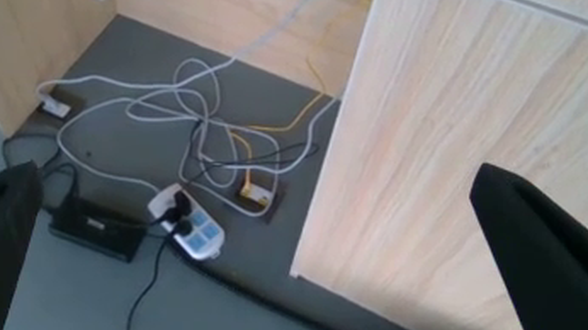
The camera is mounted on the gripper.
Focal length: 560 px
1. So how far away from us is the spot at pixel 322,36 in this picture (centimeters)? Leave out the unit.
116.4
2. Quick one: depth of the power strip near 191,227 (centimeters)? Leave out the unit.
108.6
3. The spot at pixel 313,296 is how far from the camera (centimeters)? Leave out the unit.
106.9
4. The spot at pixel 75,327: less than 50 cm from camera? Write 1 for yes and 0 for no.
0
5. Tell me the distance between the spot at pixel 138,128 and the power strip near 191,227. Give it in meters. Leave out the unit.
0.265
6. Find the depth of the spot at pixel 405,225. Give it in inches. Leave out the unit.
30.7
